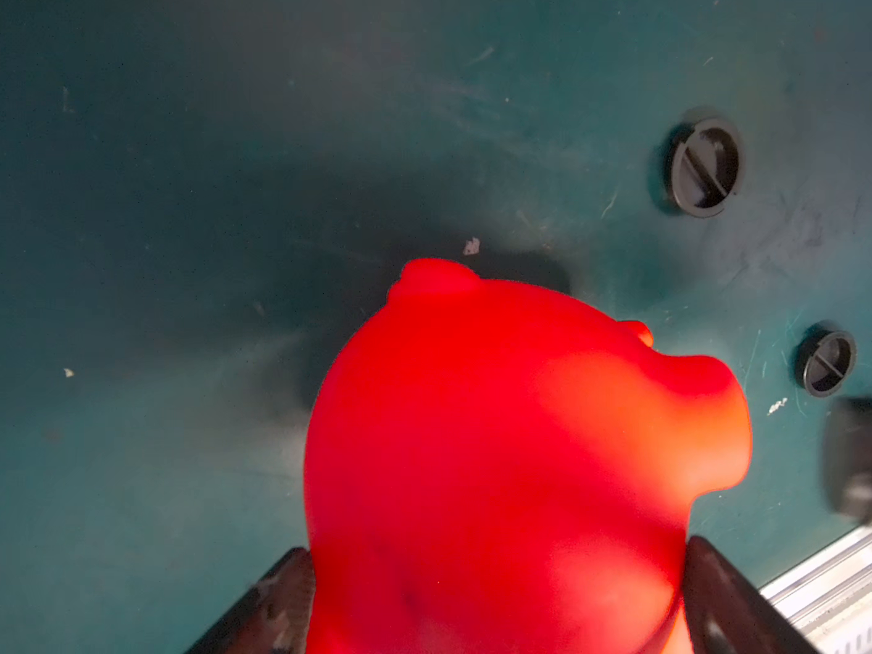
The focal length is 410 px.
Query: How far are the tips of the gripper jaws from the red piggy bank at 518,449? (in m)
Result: approx 0.03 m
